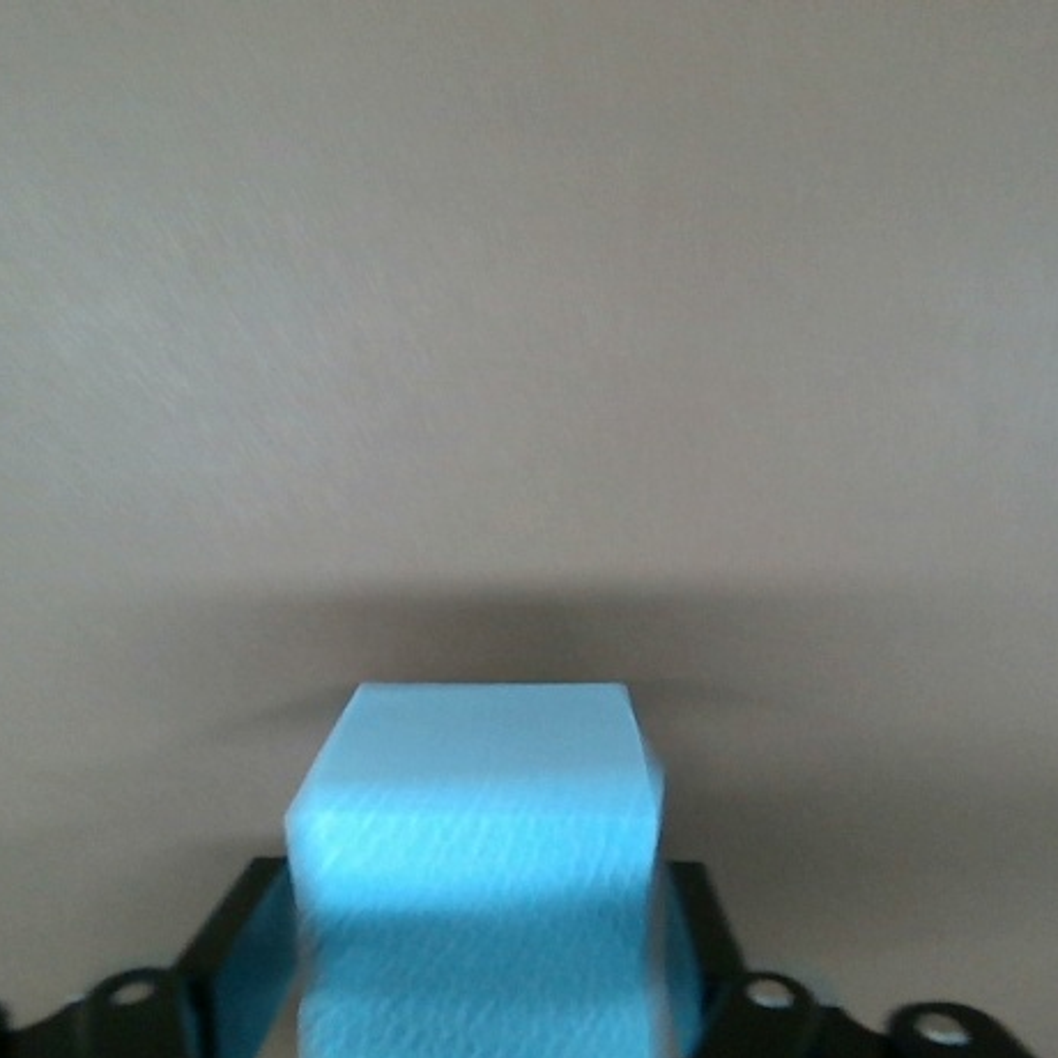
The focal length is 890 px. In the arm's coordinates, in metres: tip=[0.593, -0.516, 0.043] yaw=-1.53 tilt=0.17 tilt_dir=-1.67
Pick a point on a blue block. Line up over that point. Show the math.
Blue block: pixel (474, 808)
Going straight down, the gripper lands at: (477, 899)
Gap right in the image ≈ -0.002 m
Gap up in the image ≈ 0.023 m
Image right, in the arm's axes = (cos(yaw), sin(yaw)) = (cos(-1.53), sin(-1.53)) = (0.041, -0.999)
Image up, in the arm's axes = (-sin(yaw), cos(yaw)) = (0.999, 0.041)
Move = gap right × image right + gap up × image up = -0.002 × (0.041, -0.999) + 0.023 × (0.999, 0.041) = (0.023, 0.003) m
New position = tip + move = (0.593, -0.516) + (0.023, 0.003) = (0.616, -0.513) m
Distance to move = √(0.023² + 0.003²) = 0.023 m
Already lined up (within 0.02 m)? 0.023 ≥ 0.02, so no
